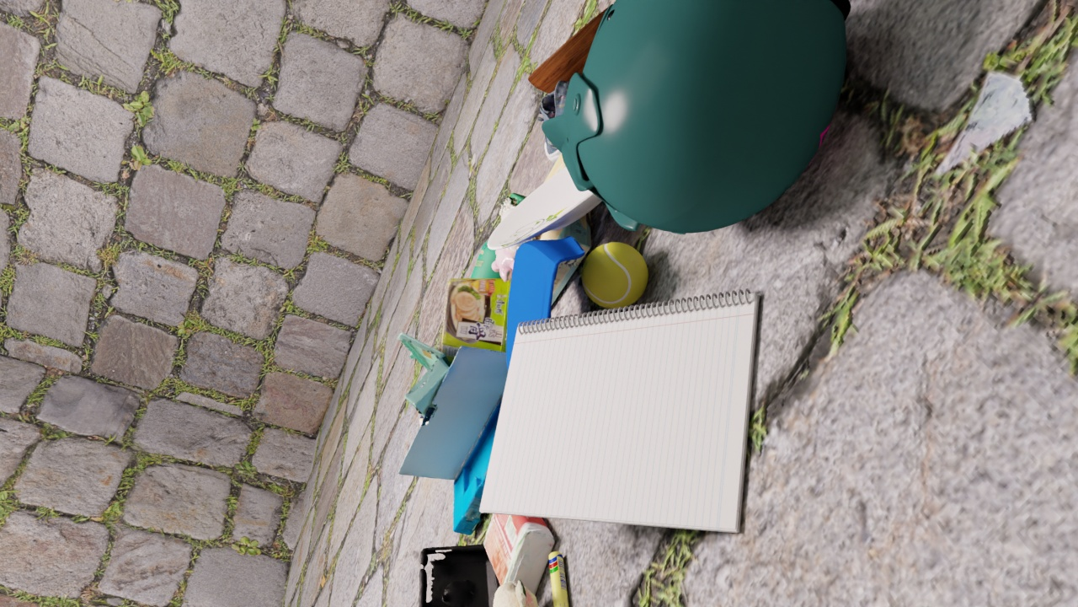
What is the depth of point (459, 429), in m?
0.921
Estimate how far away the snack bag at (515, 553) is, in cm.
81.7
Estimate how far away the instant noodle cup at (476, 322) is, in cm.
106.7
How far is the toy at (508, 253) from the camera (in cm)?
102.9
